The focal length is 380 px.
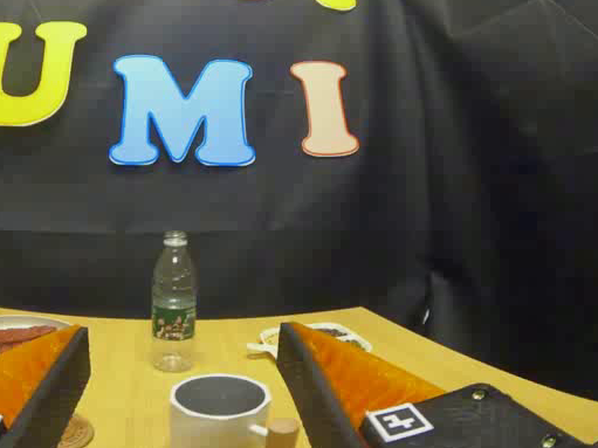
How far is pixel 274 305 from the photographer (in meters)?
0.930

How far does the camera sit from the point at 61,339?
116 mm

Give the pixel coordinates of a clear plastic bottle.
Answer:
[172, 304]

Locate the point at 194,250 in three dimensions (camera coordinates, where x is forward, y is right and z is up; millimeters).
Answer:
(836, -230, -72)

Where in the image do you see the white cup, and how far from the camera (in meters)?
(220, 429), 0.234 meters

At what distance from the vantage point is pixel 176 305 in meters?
0.451

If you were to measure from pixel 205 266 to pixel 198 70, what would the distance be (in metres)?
0.535

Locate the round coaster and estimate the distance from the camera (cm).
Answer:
[75,435], 26.5 cm

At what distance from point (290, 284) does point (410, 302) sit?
41.9 centimetres

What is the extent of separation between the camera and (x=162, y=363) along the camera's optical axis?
446mm

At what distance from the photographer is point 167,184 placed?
803 millimetres

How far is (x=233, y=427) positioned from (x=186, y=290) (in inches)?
10.03

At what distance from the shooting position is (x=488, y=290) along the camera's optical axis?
935 mm

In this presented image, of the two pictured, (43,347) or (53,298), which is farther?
(53,298)

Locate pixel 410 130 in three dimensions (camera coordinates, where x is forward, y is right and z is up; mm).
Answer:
(1084, 343, 301)

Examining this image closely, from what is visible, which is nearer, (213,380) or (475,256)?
(213,380)

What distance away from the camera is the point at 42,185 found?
66.9 centimetres

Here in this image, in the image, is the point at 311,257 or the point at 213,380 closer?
the point at 213,380

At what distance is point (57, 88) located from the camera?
673 millimetres

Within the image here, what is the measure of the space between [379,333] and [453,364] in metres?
0.167
